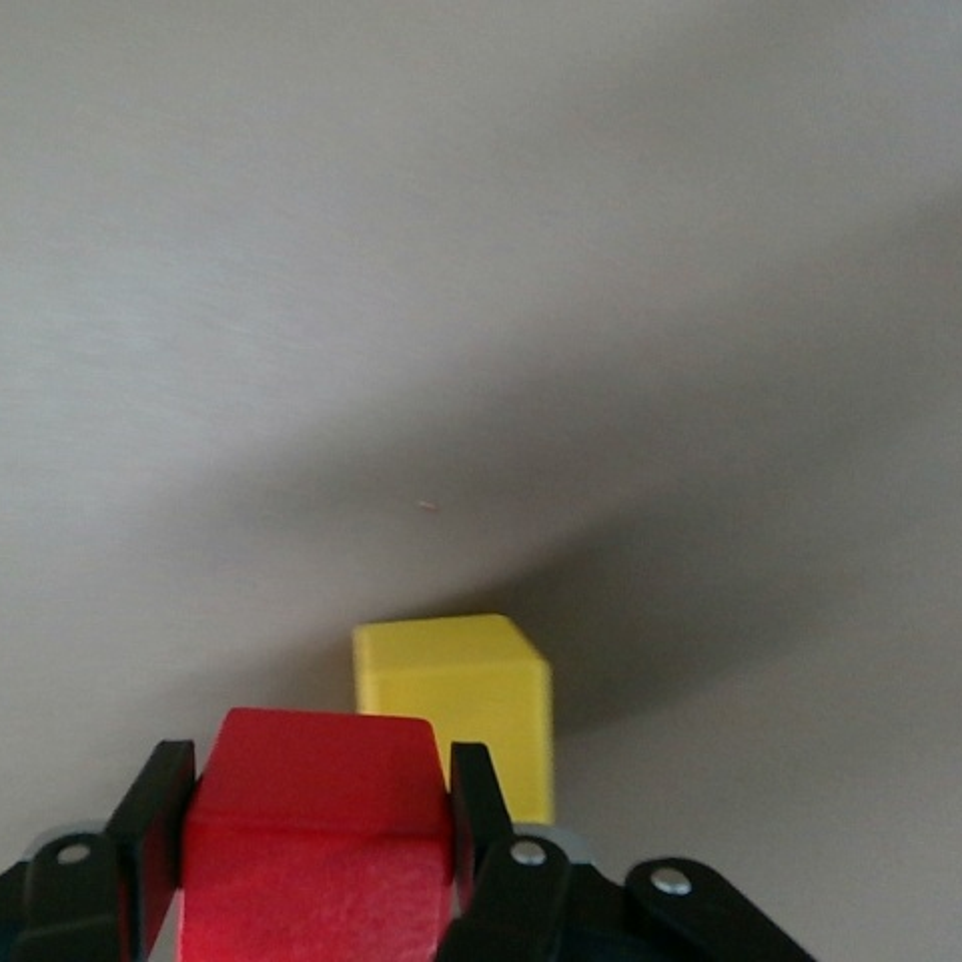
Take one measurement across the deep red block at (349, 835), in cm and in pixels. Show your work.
True size: about 4.6 cm
Opposite edges: (185, 835), (449, 835)
Size in pixels = 449 - 185 = 264 px
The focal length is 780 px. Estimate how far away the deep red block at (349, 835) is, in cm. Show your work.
Depth = focal length * true size / size in pixels = 780 * 4.6 / 264 = 13.6 cm
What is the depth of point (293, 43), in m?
0.236
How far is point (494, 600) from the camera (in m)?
0.259
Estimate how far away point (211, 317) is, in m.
0.243
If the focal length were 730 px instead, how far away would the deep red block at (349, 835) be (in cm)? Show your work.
Depth = focal length * true size / size in pixels = 730 * 4.6 / 264 = 12.7 cm
